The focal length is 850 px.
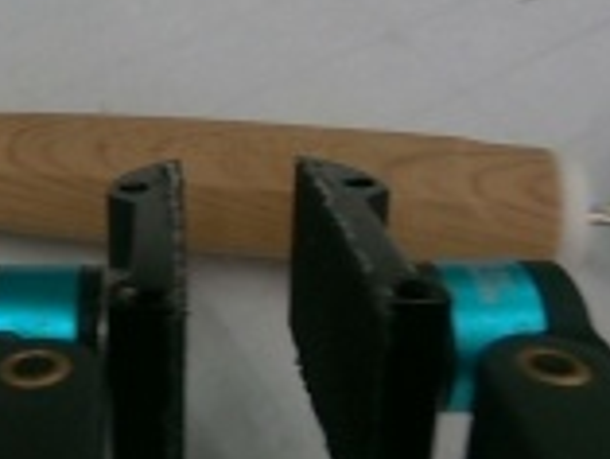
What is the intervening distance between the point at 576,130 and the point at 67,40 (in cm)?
9.7

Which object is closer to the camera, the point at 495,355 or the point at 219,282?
the point at 495,355

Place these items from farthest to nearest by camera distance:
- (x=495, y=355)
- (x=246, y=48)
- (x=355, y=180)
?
(x=246, y=48)
(x=355, y=180)
(x=495, y=355)

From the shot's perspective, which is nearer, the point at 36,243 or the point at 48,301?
the point at 48,301

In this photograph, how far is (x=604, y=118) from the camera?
6.56 inches

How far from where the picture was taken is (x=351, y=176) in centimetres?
9.5

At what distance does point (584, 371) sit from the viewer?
0.238 feet

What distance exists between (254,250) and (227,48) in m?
0.057

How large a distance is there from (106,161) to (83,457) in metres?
0.062

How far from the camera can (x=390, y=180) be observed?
109 millimetres

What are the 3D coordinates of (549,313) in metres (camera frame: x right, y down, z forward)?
(0.021, 0.007, 0.081)

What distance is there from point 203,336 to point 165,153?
0.029 meters

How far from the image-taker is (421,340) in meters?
0.074

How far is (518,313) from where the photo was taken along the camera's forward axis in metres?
0.081

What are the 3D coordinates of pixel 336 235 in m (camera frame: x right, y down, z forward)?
(0.003, 0.001, 0.086)

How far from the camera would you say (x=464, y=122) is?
0.530ft

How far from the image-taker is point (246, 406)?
12.1cm

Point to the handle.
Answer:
(184, 161)
